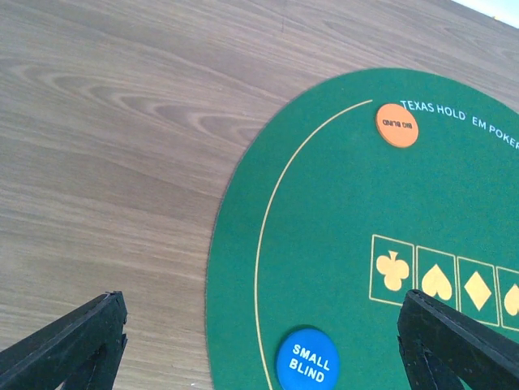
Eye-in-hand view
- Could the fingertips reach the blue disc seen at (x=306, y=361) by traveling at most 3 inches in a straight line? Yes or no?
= No.
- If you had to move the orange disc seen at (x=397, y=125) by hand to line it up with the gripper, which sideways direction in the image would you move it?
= left
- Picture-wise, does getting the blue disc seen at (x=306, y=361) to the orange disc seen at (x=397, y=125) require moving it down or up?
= up
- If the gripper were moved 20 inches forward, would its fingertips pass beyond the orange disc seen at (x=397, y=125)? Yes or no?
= Yes.
